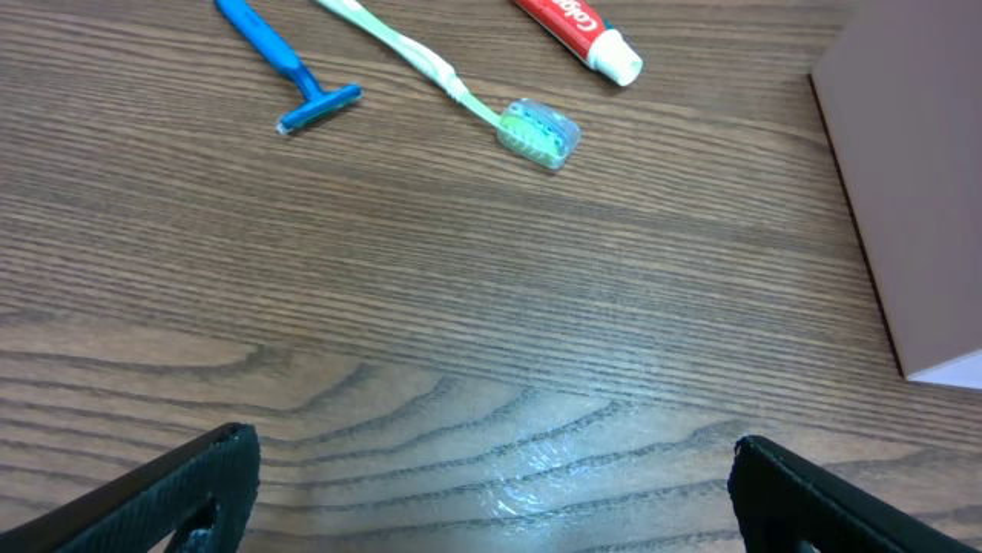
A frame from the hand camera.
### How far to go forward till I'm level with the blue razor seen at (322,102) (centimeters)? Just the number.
17.0

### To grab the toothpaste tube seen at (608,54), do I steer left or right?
right

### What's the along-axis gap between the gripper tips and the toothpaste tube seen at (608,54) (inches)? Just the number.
8.3

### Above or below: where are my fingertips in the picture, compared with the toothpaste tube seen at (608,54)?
below

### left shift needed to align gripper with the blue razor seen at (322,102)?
yes

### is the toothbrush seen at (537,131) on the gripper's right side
yes

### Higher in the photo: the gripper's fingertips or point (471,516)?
the gripper's fingertips

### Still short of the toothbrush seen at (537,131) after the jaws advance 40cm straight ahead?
no

